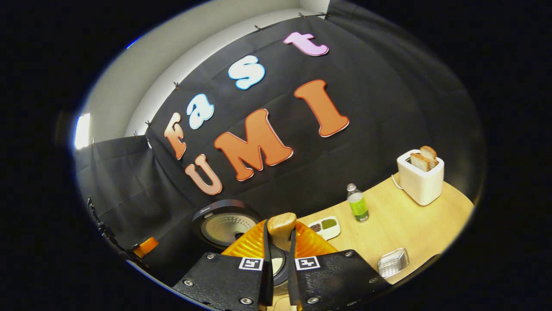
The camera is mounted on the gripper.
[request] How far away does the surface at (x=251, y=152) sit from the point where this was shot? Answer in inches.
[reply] Maybe 27 inches.
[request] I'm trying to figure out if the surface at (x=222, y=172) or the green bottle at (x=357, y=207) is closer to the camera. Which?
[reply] The closer one is the green bottle at (x=357, y=207).
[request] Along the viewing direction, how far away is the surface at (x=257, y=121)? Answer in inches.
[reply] It's roughly 25 inches from the lens.
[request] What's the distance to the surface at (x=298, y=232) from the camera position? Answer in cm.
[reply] I'd say 11 centimetres.
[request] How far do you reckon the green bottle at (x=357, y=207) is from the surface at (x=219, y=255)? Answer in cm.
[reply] Best guess: 46 centimetres.
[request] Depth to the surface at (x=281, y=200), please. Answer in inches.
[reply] Roughly 29 inches.
